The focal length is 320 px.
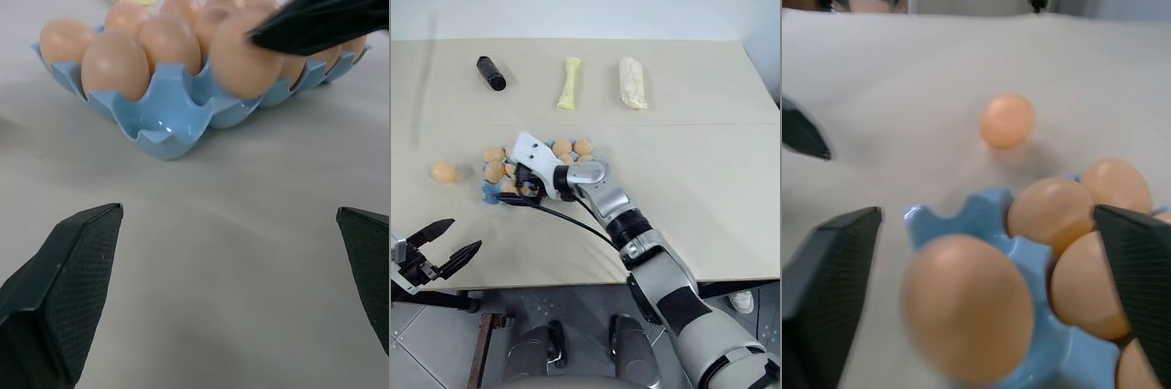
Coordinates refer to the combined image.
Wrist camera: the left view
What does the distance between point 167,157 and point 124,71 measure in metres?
0.052

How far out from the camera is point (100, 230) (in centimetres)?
8.4

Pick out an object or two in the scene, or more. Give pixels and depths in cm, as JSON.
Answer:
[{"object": "egg carton", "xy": [161, 128], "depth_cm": 18.4}]

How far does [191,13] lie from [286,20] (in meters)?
0.087

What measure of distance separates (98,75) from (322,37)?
0.117 meters

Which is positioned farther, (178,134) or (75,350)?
(178,134)

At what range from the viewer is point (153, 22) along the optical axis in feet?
0.615

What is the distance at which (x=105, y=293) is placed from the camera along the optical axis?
88mm

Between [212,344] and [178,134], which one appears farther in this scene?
[178,134]

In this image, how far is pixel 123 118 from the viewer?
17.8 centimetres

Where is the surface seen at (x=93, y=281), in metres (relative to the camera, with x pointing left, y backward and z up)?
(0.024, -0.078, -0.021)

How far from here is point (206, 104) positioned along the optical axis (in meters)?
0.178

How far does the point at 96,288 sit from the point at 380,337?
0.232 feet

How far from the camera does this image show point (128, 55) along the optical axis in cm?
17.6

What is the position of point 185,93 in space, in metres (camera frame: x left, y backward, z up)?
(0.005, -0.175, 0.055)

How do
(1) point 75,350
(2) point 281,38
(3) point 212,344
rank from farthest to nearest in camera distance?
(2) point 281,38
(3) point 212,344
(1) point 75,350

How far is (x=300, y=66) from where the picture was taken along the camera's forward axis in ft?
0.654

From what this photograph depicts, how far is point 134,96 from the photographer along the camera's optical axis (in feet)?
0.598
